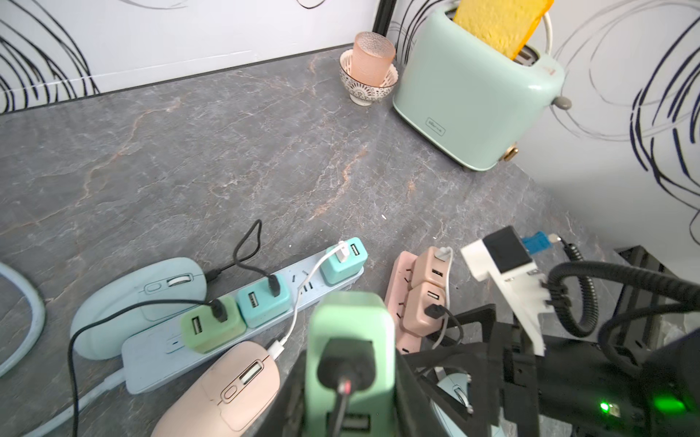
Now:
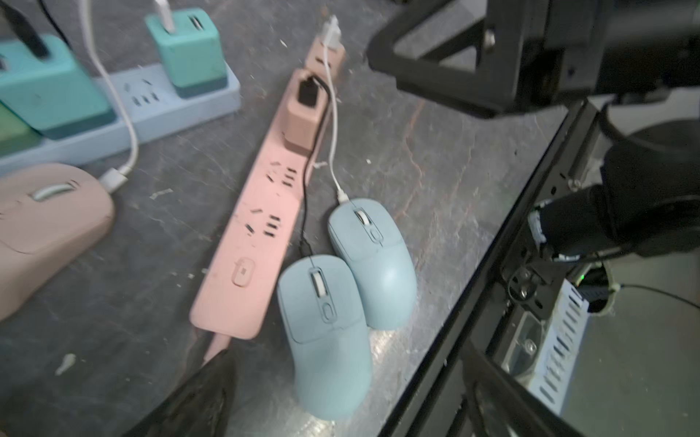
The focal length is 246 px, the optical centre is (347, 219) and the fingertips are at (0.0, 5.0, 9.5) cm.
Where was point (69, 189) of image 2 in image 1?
[259, 369]
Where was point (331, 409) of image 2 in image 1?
out of view
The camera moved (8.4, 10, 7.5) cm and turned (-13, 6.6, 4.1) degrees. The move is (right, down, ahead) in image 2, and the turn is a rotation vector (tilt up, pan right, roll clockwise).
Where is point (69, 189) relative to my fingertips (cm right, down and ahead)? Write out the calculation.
Same point in image 1: (259, 369)
Lens distortion: small
With the camera's turn undone = (259, 369) rotated by (13, -6.6, -4.1) degrees = (245, 312)
Disparity in x = 245 - 69 = 176 px
Pixels from centre = 245 - 347 = -102 px
Depth = (focal length * move right - pixels from centre * move ahead) / disparity = (246 * 8.4 - (-102) * 7.5) / 176 = (2066.4 - (-765)) / 176 = 2831.4 / 176 = 16.1 cm
Right of the camera = (x - centre x) * depth / focal length = (69 - 347) * 16.1 / 246 = -18.2 cm
Down from the camera = (y - centre y) * depth / focal length = (189 - 219) * 16.1 / 246 = -2.0 cm
From the fingertips = (right, down, depth) - fingertips = (-18.2, -2.0, 16.1) - (0.0, 5.0, 9.5) = (-18.2, -7.0, 6.6) cm
Between the fingers? no
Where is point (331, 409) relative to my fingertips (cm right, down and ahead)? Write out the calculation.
Same point in image 1: out of view, so can't triangulate
Depth by eye ≈ 16.3 cm
Right of the camera ≈ -1.1 cm
Down from the camera ≈ 11.8 cm
From the fingertips = (right, down, depth) - fingertips = (-1.1, 11.8, 16.3) - (0.0, 5.0, 9.5) = (-1.1, 6.8, 6.8) cm
Between the fingers? no
